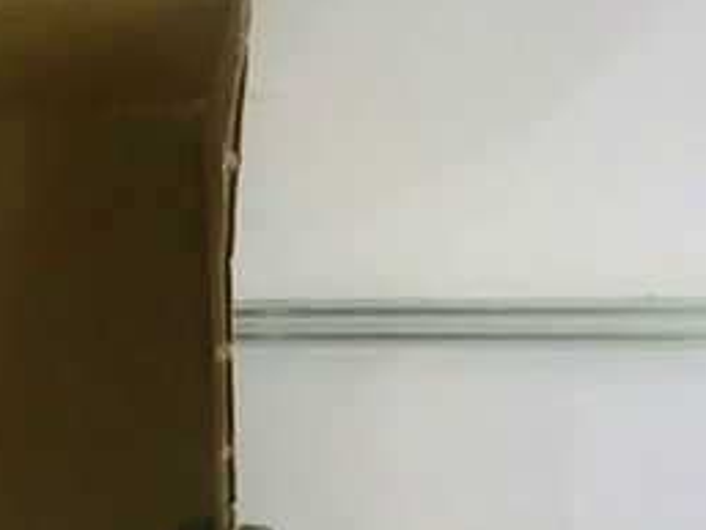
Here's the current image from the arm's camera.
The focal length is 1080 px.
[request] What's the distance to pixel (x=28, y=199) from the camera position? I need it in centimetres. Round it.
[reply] Roughly 15cm.
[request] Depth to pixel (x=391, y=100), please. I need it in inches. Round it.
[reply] Roughly 30in.
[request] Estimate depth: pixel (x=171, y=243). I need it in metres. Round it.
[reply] Roughly 0.15m.
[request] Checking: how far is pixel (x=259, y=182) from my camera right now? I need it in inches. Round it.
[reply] Roughly 32in.
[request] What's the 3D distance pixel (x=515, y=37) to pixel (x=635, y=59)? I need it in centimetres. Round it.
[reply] Roughly 8cm.
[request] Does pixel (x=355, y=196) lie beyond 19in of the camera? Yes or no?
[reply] Yes.
